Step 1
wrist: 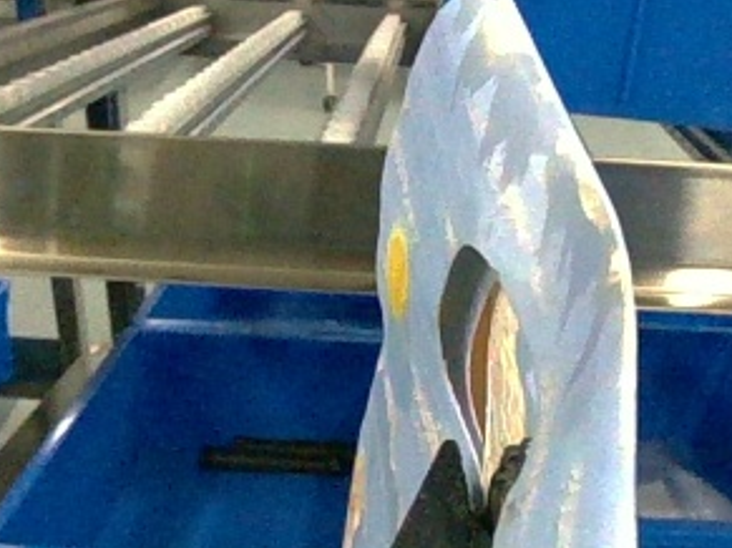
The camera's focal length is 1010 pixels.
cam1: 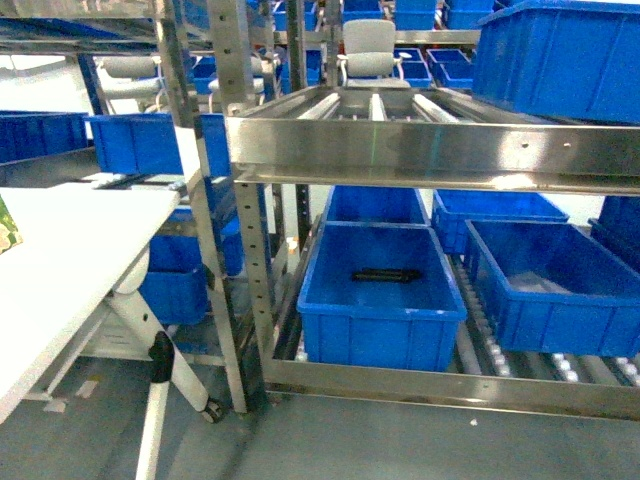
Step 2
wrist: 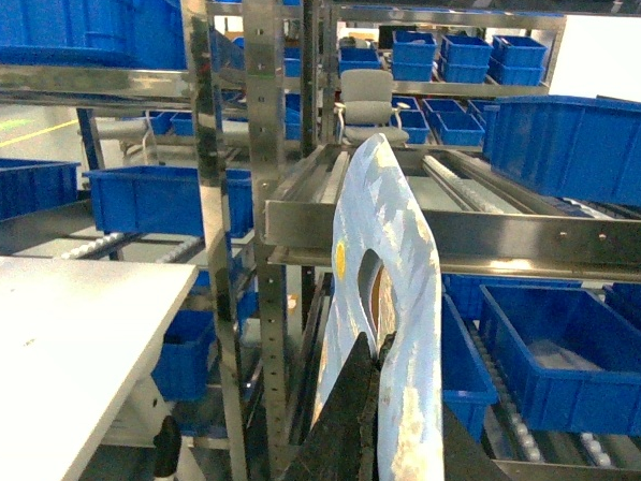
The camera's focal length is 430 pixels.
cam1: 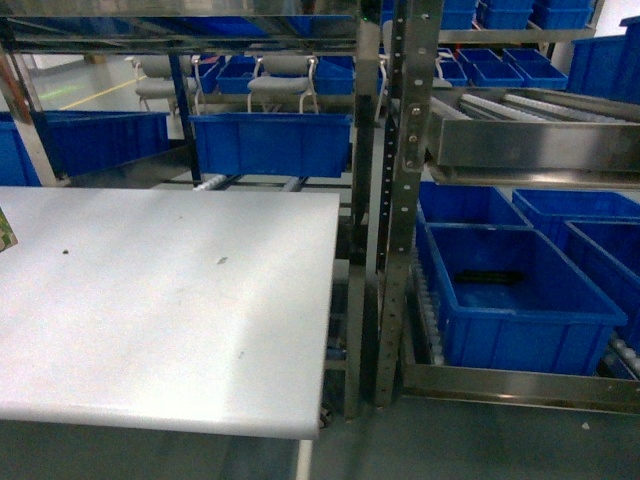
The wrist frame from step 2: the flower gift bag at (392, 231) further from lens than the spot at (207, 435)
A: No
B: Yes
A
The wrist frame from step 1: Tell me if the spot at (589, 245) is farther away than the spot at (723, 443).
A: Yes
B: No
B
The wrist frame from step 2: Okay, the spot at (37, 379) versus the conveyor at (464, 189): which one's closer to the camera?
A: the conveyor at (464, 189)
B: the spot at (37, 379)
B
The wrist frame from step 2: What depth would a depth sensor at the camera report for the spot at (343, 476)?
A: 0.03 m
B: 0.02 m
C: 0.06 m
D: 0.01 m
C
